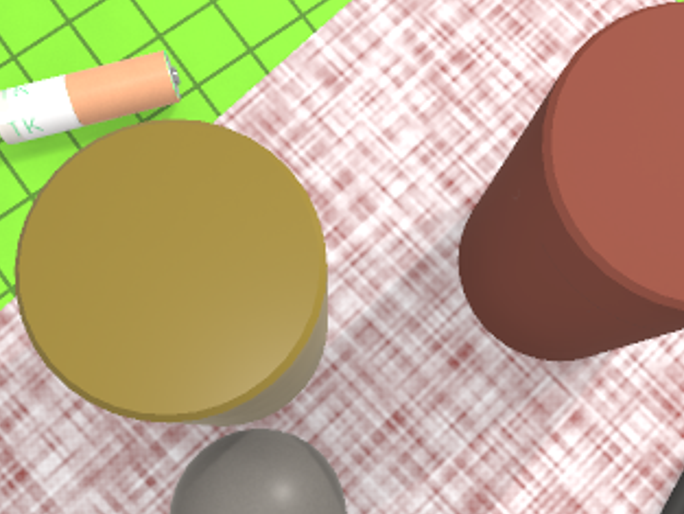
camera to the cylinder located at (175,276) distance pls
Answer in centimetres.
13.2 cm
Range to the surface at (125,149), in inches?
5.4 in
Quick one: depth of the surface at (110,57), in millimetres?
222 mm
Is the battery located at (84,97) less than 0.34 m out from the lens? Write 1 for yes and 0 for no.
1
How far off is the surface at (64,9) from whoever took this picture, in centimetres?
22.6 cm
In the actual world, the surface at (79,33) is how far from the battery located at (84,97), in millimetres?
31 mm
